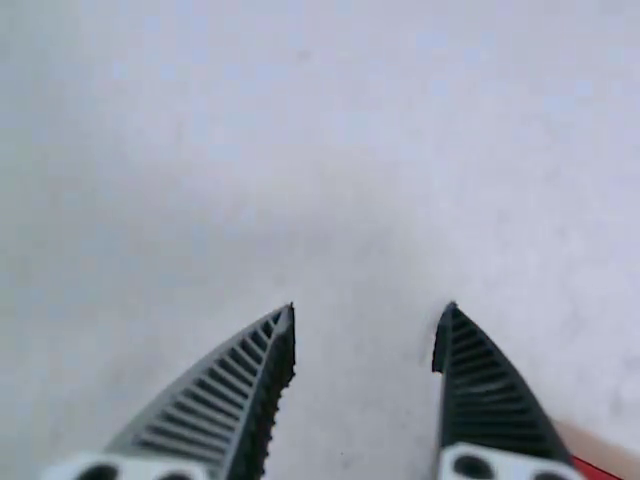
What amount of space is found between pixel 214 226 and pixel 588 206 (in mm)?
156

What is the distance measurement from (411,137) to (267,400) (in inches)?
5.01

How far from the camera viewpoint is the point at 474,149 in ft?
0.622

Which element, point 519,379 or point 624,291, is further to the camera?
point 624,291

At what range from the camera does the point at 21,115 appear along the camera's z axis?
16.6 cm

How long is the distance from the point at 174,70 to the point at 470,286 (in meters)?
0.144

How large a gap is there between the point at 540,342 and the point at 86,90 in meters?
0.201

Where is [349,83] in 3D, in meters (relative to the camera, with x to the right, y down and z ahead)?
(0.012, -0.065, 0.187)

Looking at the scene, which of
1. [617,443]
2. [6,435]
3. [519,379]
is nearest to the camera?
[519,379]

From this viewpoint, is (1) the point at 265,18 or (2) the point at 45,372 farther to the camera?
(1) the point at 265,18

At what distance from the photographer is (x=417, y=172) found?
18.4 centimetres

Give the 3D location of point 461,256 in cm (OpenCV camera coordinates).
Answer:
(5.7, 0.6, 18.1)

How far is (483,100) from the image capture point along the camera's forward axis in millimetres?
194

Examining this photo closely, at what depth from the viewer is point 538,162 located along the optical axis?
19.3 cm

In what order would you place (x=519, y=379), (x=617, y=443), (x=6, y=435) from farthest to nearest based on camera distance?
1. (x=617, y=443)
2. (x=6, y=435)
3. (x=519, y=379)

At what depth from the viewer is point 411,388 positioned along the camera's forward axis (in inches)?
6.68

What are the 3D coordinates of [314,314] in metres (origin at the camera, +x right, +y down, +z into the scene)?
(-0.002, 0.028, 0.169)

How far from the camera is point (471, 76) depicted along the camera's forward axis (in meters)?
0.195

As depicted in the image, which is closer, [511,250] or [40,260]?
[40,260]

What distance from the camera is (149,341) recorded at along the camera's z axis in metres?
0.160

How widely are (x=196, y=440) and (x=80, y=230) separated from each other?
0.110 metres

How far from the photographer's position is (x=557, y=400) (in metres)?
0.177

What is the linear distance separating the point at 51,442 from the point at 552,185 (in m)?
0.212
